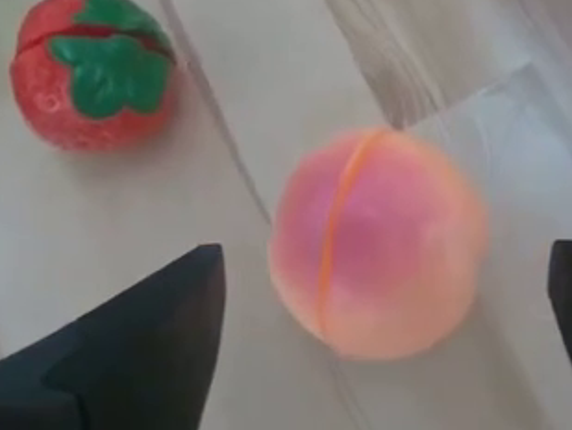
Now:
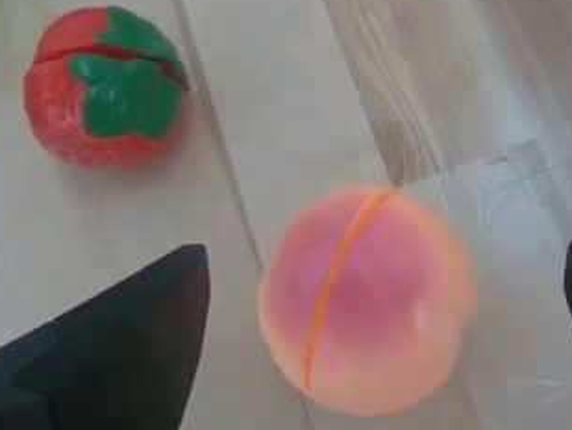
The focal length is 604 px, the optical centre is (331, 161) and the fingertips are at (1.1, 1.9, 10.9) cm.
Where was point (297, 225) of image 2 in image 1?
[295, 174]
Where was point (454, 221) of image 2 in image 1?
[458, 156]
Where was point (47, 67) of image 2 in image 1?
[28, 56]
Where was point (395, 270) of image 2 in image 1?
[401, 211]
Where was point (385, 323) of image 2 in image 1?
[397, 264]
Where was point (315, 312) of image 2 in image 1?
[323, 258]
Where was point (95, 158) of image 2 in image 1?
[91, 140]
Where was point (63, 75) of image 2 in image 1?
[46, 60]
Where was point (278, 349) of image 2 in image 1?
[292, 301]
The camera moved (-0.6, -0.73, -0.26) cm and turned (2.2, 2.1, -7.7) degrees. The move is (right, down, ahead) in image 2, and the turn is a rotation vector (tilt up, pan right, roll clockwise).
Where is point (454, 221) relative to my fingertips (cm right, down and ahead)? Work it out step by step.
In image 1: (458, 156)
Lens distortion: small
With the camera's turn undone = (458, 156) rotated by (-2.2, -2.1, 7.7) degrees = (433, 195)
Parallax in y = 195 - 221 = -26 px
Pixels from centre = 195 - 161 = 34 px
Depth = (focal length · move down - pixels from centre · move ahead) / parallax = (604 · (-0.73) - 34 · (-0.26)) / (-26) = (-440.92 - (-8.84)) / (-26) = -432.08 / (-26) = 16.6 cm
Right of the camera = (x - centre x) · depth / focal length = (454 - 331) · 16.6 / 604 = 3.4 cm
Down from the camera = (y - centre y) · depth / focal length = (221 - 161) · 16.6 / 604 = 1.6 cm
From the fingertips = (right, down, depth) - fingertips = (3.4, 1.6, 16.6) - (1.1, 1.9, 10.9) = (2.3, -0.3, 5.7) cm
Would the fingertips close on that exact spot? no
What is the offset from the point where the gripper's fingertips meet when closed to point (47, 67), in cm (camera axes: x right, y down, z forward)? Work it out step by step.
In image 1: (28, 56)
Lens distortion: small
With the camera's turn undone = (28, 56) rotated by (-2.2, -2.1, 7.7) degrees = (18, 36)
Parallax in y = 36 - 67 = -31 px
Pixels from centre = 36 - 161 = -125 px
Depth = (focal length · move down - pixels from centre · move ahead) / parallax = (604 · (-0.73) - (-125) · (-0.26)) / (-31) = (-440.92 - 32.5) / (-31) = -473.42 / (-31) = 15.3 cm
Right of the camera = (x - centre x) · depth / focal length = (47 - 331) · 15.3 / 604 = -7.2 cm
Down from the camera = (y - centre y) · depth / focal length = (67 - 161) · 15.3 / 604 = -2.4 cm
From the fingertips = (right, down, depth) - fingertips = (-7.2, -2.4, 15.3) - (1.1, 1.9, 10.9) = (-8.3, -4.3, 4.4) cm
Would the fingertips close on that exact spot? no
